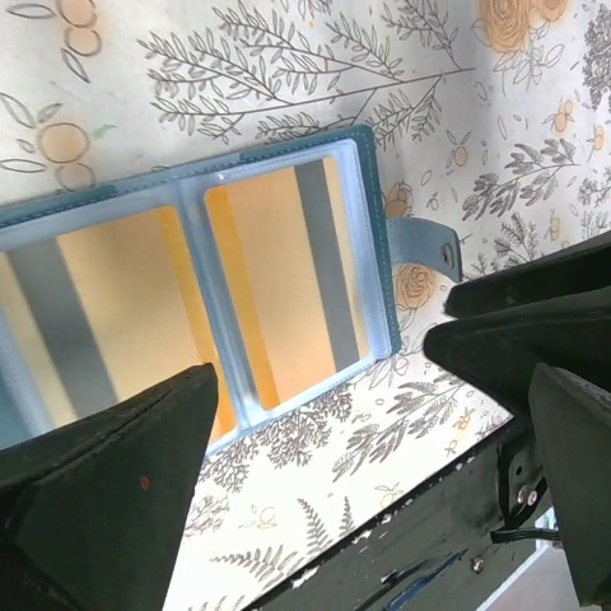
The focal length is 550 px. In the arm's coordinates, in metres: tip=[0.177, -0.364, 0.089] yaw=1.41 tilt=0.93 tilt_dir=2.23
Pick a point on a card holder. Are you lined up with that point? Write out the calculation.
Card holder: pixel (211, 261)
Where the gripper would land if lowered vertically: (247, 326)
Offset right in the image ≈ -0.012 m
Offset up in the image ≈ 0.025 m
Image right, in the arm's axes = (cos(yaw), sin(yaw)) = (cos(1.41), sin(1.41)) = (0.160, 0.987)
Image up, in the arm's axes = (-sin(yaw), cos(yaw)) = (-0.987, 0.160)
Move = offset right × image right + offset up × image up = -0.012 × (0.160, 0.987) + 0.025 × (-0.987, 0.160) = (-0.027, -0.008) m
Goal = tip + move = (0.177, -0.364) + (-0.027, -0.008) = (0.150, -0.372) m
Length of the move = √((-0.027)² + (-0.008)²) = 0.028 m
Lined up (within 0.02 m)? 0.028 ≥ 0.02, so no
